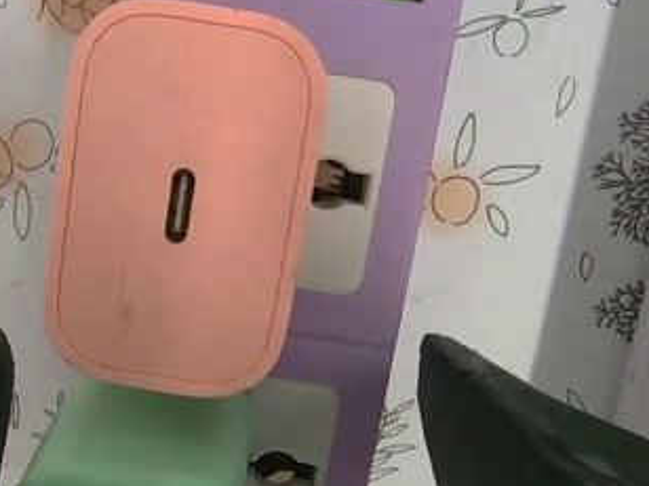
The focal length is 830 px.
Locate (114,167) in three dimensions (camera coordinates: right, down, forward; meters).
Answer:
(-0.022, -0.008, 0.086)

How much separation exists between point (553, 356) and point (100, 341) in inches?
4.27

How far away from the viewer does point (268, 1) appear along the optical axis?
0.125 m

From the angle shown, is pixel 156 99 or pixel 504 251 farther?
pixel 504 251

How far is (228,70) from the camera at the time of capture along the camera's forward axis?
85mm

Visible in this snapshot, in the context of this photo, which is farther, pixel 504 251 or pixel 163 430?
pixel 504 251

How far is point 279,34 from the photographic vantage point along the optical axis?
8.5 cm

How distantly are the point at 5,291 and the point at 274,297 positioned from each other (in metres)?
0.091

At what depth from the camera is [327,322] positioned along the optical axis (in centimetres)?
13.5

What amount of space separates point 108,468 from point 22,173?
0.084 meters

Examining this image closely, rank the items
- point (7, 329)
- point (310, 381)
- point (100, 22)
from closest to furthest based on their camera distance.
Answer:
point (100, 22) < point (310, 381) < point (7, 329)

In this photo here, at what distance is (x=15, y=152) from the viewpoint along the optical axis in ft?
0.509

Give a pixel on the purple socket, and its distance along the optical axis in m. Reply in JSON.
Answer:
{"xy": [392, 55], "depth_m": 0.128}

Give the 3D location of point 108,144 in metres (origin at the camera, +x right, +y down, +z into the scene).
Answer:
(-0.023, -0.010, 0.085)

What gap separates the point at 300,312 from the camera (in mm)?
134

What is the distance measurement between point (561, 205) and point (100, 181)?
0.105 metres

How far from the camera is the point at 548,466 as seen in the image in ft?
0.306

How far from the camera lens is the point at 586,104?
6.40 inches
